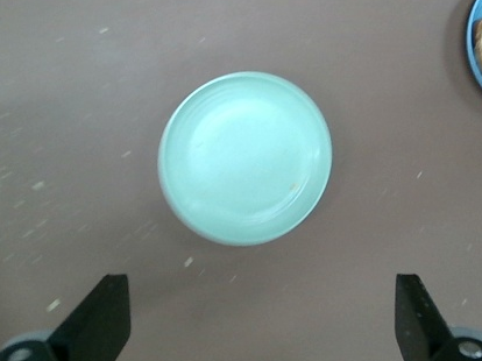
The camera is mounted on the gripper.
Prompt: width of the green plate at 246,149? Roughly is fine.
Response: 8 inches

